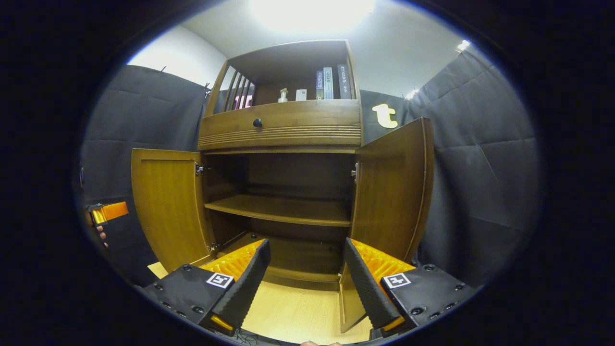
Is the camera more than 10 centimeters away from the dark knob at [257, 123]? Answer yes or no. yes
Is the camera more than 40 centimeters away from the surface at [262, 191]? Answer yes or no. yes
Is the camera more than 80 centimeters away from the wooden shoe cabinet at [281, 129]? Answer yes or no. no
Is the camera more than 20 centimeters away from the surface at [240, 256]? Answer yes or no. no
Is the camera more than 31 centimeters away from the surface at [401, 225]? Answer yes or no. no
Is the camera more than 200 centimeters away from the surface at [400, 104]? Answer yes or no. no
